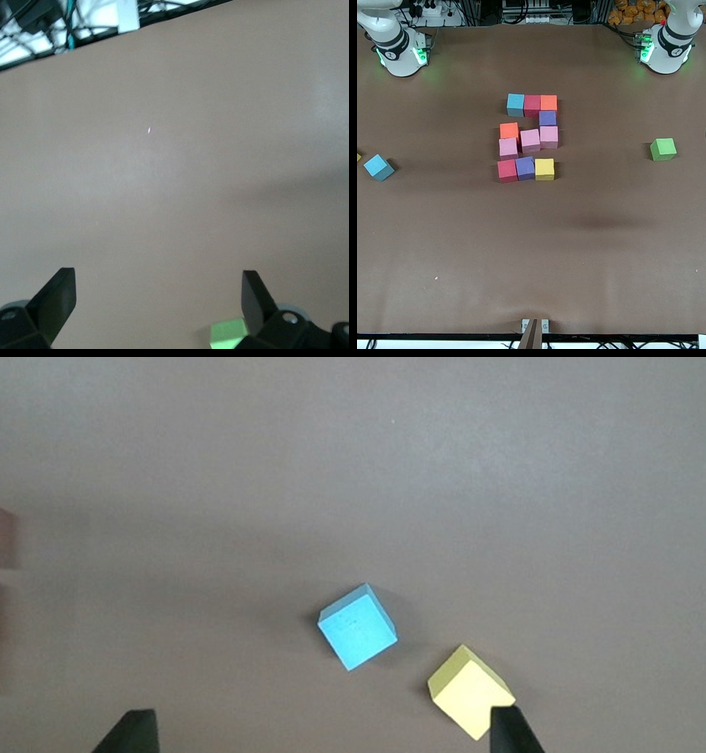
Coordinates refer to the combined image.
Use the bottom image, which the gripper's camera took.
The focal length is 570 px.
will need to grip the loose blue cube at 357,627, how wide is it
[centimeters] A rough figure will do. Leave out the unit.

7

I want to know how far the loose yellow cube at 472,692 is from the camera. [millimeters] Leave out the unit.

573

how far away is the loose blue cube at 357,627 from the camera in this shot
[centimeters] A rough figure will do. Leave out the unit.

58

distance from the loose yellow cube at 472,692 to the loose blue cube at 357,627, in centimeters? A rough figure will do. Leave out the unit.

13

